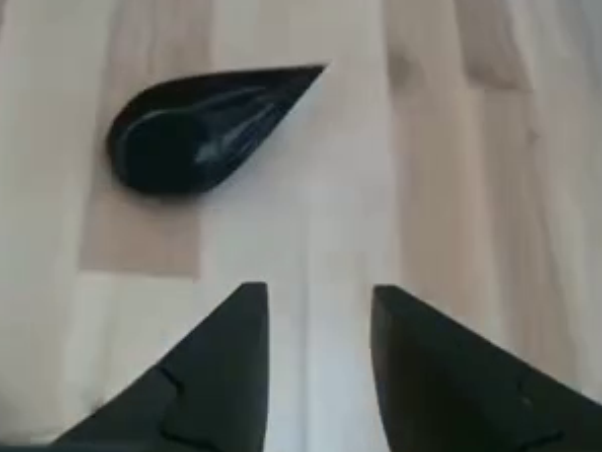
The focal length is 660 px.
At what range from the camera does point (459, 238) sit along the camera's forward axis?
0.301 meters

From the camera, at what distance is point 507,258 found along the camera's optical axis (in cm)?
30.6

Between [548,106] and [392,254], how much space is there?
0.133 metres

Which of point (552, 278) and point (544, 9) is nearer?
point (552, 278)

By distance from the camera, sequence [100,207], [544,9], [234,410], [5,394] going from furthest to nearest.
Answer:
[544,9]
[100,207]
[5,394]
[234,410]

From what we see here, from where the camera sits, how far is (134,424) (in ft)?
0.204

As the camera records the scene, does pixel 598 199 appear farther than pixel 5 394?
Yes

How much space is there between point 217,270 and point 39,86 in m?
0.106

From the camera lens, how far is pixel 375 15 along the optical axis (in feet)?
1.108

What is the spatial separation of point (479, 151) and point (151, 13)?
0.169 meters

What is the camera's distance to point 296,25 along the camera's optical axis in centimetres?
31.9

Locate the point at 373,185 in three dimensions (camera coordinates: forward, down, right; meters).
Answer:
(0.298, -0.018, 0.032)

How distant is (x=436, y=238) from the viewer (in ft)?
0.976

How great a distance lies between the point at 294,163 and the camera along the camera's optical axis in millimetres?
289

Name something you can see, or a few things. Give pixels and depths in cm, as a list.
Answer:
- teardrop plate [199,130]: 26.5 cm

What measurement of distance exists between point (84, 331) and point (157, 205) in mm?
57

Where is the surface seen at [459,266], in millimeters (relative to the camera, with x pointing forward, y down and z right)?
(296, 17, 69)

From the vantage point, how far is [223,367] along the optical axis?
0.075 meters
